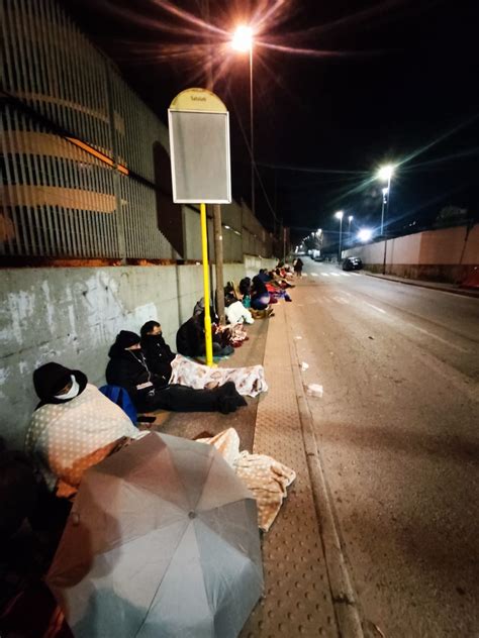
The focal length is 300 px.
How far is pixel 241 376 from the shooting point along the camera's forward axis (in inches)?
167

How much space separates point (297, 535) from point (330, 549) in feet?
0.73

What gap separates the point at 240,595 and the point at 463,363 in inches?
212

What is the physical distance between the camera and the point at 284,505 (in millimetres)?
2244

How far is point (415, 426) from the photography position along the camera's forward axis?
324cm

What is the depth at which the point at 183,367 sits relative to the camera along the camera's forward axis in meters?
4.34

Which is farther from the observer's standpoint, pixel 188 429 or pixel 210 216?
pixel 210 216

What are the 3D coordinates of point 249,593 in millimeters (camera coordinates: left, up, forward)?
(-43, -1218, 1312)

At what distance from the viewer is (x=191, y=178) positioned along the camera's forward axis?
4164 mm

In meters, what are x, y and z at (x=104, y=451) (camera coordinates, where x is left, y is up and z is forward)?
(1.04, -1.03, 2.28)

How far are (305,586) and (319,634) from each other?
0.75 ft

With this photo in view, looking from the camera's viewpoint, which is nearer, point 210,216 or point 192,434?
point 192,434

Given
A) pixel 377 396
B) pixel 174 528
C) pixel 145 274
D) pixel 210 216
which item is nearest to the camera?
pixel 174 528

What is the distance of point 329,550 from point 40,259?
3348mm

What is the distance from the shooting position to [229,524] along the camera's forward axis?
1329mm

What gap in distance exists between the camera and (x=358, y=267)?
35719mm

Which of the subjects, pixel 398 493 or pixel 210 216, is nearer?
pixel 398 493

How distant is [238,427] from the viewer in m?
3.29

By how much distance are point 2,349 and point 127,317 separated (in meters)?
1.93

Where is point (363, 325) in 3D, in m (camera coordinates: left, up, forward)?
(-3.36, -0.18, 8.02)

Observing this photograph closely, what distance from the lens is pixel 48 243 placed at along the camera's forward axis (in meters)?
2.96

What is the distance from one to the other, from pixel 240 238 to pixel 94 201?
1058cm

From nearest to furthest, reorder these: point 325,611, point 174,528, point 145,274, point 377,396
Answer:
point 174,528 → point 325,611 → point 377,396 → point 145,274
